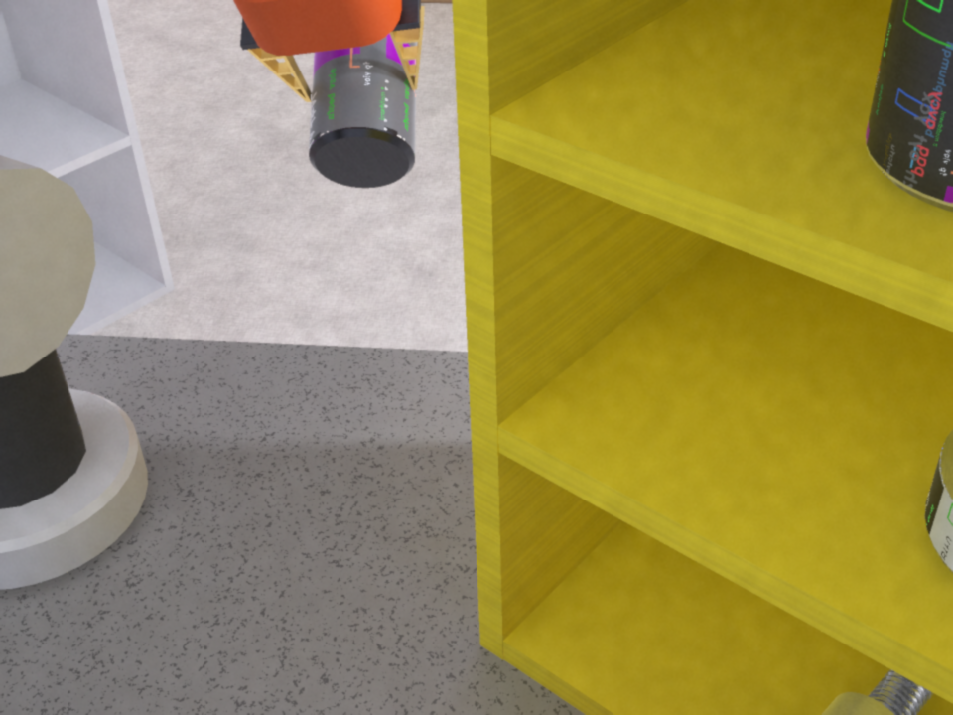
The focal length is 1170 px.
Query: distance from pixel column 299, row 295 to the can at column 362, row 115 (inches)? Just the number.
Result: 44.3
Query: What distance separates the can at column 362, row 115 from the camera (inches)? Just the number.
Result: 31.0
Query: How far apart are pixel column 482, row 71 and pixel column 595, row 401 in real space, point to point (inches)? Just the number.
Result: 6.3
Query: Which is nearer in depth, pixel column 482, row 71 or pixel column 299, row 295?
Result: pixel column 482, row 71
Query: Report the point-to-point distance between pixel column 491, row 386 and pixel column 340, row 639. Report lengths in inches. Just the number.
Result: 7.5
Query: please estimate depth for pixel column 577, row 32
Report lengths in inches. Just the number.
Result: 16.2
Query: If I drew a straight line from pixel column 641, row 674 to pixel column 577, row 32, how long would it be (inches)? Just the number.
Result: 11.8
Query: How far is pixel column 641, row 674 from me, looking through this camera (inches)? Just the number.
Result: 21.5
